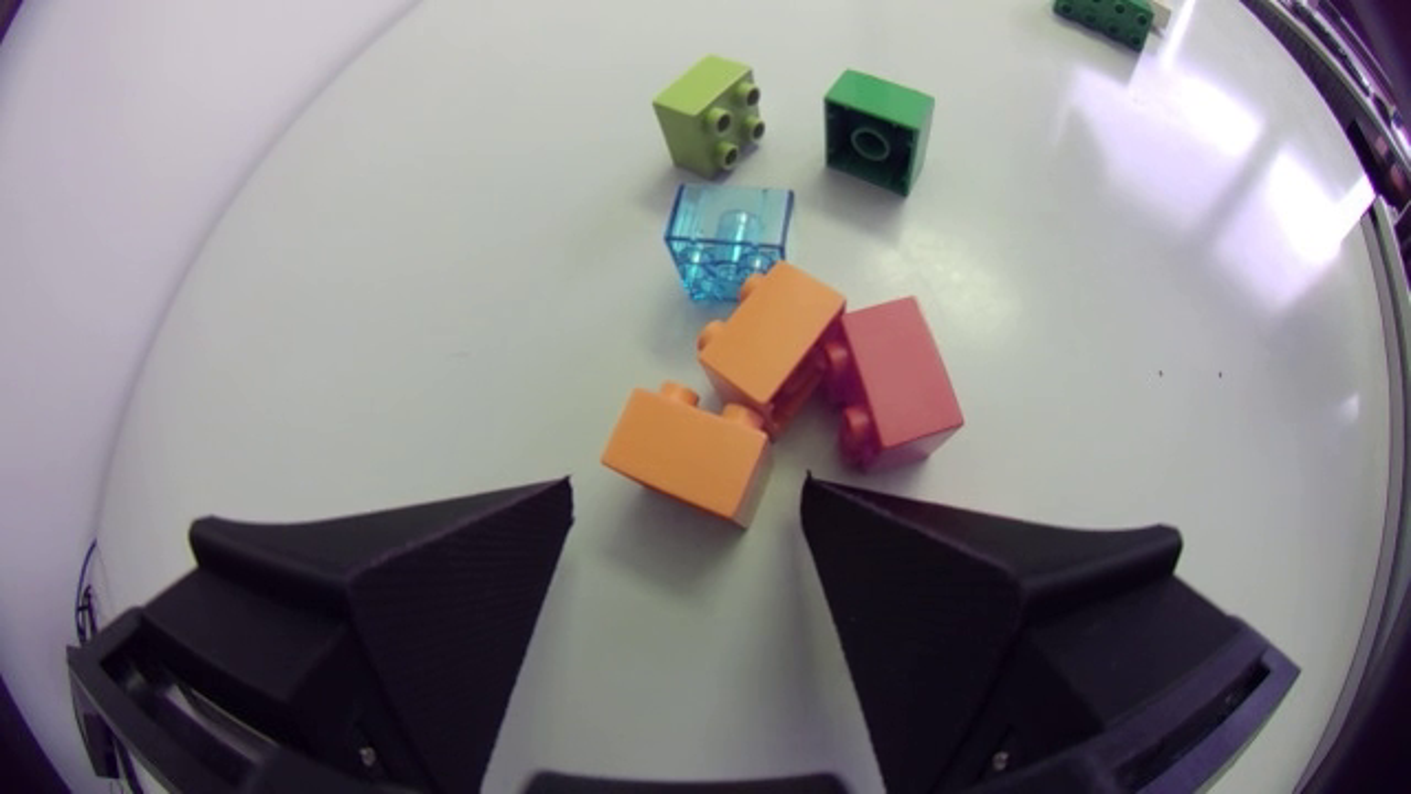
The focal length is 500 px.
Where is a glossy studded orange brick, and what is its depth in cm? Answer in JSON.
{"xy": [688, 451], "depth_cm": 10.2}
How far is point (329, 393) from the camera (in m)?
0.177
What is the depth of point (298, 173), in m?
0.278
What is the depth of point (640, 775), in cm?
10.0
